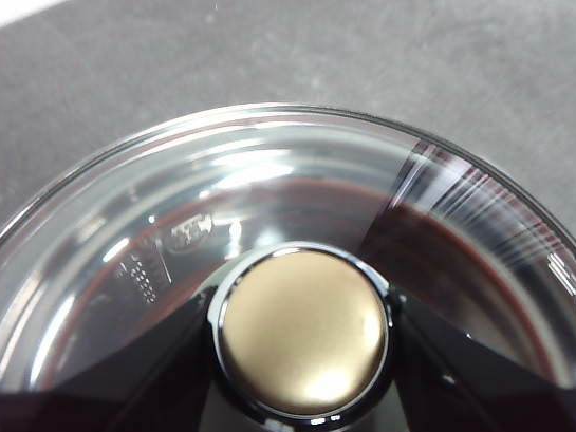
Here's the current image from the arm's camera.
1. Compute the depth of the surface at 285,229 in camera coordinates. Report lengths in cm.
19.3
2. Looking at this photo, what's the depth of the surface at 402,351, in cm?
11.7
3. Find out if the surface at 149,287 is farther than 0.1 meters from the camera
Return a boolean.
True
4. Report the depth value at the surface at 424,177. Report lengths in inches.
7.4
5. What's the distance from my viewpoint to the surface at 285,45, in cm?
51.3
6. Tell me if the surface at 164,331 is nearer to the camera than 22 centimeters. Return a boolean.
True
